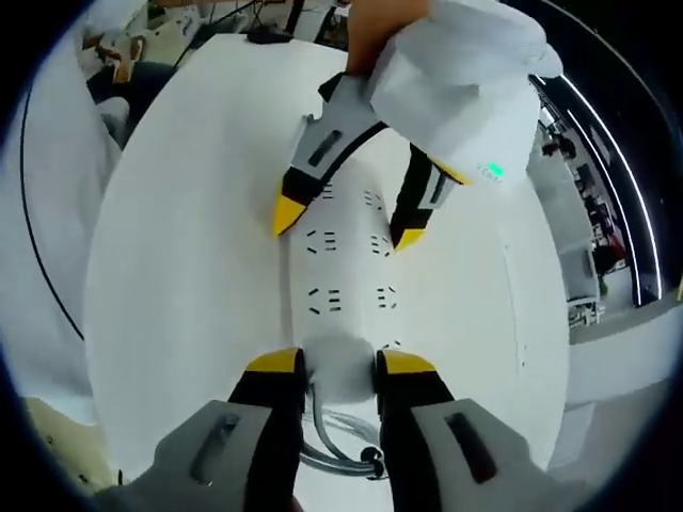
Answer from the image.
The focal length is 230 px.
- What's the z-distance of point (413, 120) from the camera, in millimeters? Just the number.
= 61
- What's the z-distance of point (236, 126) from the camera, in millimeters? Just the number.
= 203
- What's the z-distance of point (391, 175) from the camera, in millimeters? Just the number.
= 267
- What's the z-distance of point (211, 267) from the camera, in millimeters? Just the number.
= 157
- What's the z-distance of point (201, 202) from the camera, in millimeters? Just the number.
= 167
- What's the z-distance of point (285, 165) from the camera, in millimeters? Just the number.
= 212
